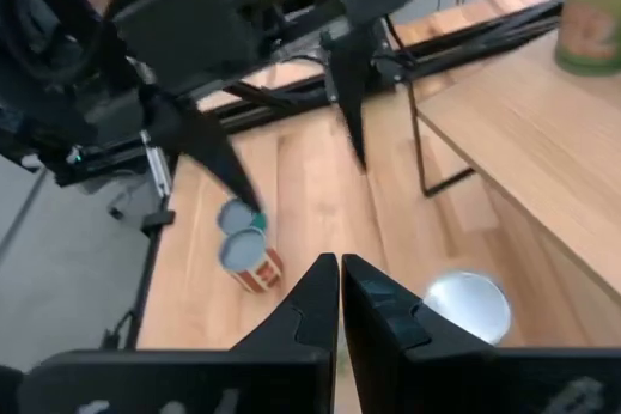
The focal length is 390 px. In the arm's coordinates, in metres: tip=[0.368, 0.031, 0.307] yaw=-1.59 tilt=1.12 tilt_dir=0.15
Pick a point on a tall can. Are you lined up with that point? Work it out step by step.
Tall can: at (610, 8)
Going straight down, the gripper lands: below the picture
Error right in the picture ≈ 0.201 m
Error up in the picture ≈ 0.245 m
Picture right, in the arm's axes = (cos(yaw), sin(yaw)) = (cos(-1.59), sin(-1.59)) = (-0.019, -1.000)
Picture up, in the arm's axes = (-sin(yaw), cos(yaw)) = (1.000, -0.019)
Move = error right × picture right + error up × picture up = 0.201 × (-0.019, -1.000) + 0.245 × (1.000, -0.019) = (0.241, -0.206) m
Target = tip + move = (0.368, 0.031) + (0.241, -0.206) = (0.609, -0.175) m
Length of the move = √(0.241² + (-0.206)²) = 0.317 m
Lined up (within 0.02 m)? 0.317 ≥ 0.02, so no
